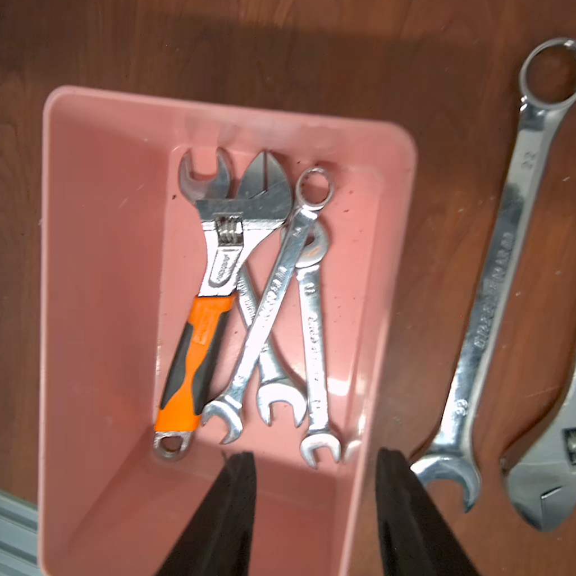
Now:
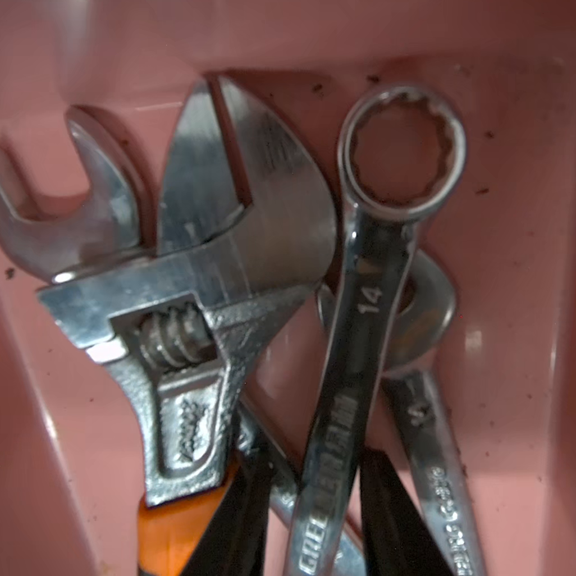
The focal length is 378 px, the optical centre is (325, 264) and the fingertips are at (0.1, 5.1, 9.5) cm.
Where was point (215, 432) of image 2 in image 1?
[232, 272]
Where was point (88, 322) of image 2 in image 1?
[207, 213]
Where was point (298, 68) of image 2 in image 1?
[292, 155]
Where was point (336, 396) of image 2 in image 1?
[277, 269]
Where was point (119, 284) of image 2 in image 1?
[220, 203]
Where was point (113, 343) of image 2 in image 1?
[212, 223]
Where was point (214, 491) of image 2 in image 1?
[224, 295]
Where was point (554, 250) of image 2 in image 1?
[368, 239]
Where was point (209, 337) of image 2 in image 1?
[242, 232]
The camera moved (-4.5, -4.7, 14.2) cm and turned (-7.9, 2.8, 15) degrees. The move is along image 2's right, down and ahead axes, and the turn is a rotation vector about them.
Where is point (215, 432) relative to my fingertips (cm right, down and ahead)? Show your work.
Same point in image 1: (232, 272)
Lens distortion: small
Without the rotation = (232, 272) rotated by (7.9, -2.8, -15) degrees = (211, 247)
Parallax in y = 247 - 432 = -185 px
Pixels from centre = 247 - 264 = -17 px
Depth = (focal length * move down - pixels from centre * move ahead) / parallax = (378 * (-4.7) - (-17) * 14.2) / (-185) = (-1776.6 - (-241.4)) / (-185) = -1535.2 / (-185) = 8.3 cm
Right of the camera: about -2.4 cm
Down from the camera: about 3.4 cm
Offset = (right, down, depth) - fingertips = (-2.4, 3.4, 8.3) - (0.1, 5.1, 9.5) = (-2.5, -1.7, -1.2) cm
Between the fingers? no
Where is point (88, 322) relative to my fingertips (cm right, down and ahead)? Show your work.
Same point in image 1: (207, 213)
Lens distortion: small, but non-square pixels can throw off triangulation
Depth by eye: about 8.0 cm
Right of the camera = (x - centre x) * depth / focal length = (88 - 325) * 8.0 / 378 = -5.0 cm
Down from the camera = (y - centre y) * depth / focal length = (322 - 264) * 8.0 / 378 = 1.2 cm
Offset = (right, down, depth) - fingertips = (-5.0, 1.2, 8.0) - (0.1, 5.1, 9.5) = (-5.1, -3.9, -1.5) cm
Between the fingers? no
